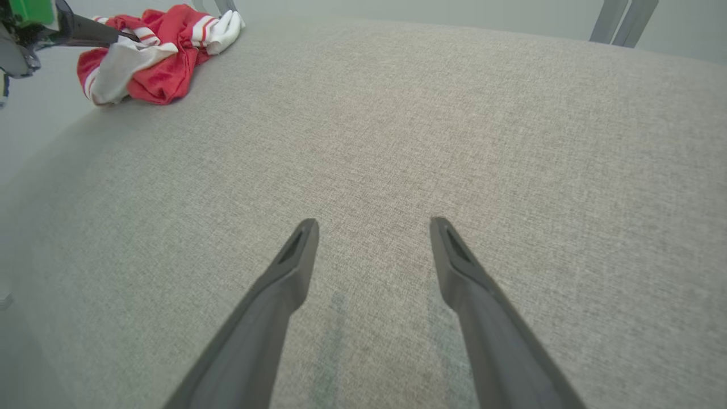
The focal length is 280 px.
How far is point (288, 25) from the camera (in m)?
0.40
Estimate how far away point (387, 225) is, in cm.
16.1
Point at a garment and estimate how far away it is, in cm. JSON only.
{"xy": [142, 70], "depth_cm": 29.7}
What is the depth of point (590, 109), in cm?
18.9
